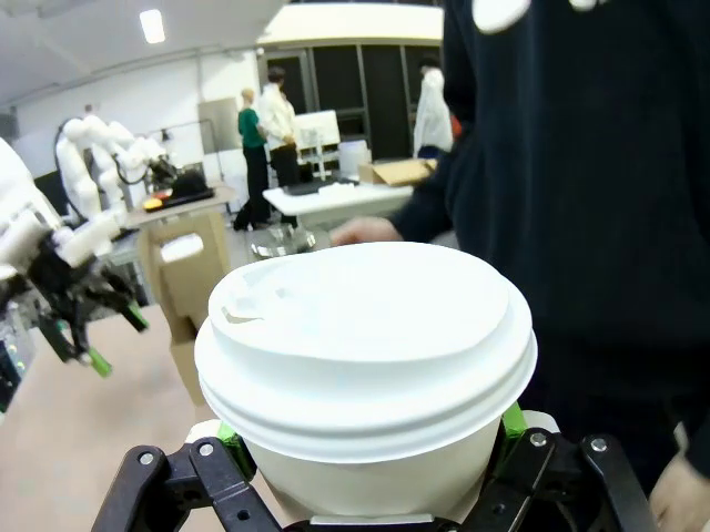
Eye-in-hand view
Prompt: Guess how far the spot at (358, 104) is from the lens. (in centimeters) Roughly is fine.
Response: Approx. 619 cm

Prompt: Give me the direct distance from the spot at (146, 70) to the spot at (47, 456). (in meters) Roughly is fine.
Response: Approx. 6.32 m

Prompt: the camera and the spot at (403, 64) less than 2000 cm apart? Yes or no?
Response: Yes

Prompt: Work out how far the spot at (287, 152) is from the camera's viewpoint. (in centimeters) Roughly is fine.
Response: Approx. 415 cm

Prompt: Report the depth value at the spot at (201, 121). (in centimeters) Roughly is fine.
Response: Approx. 553 cm

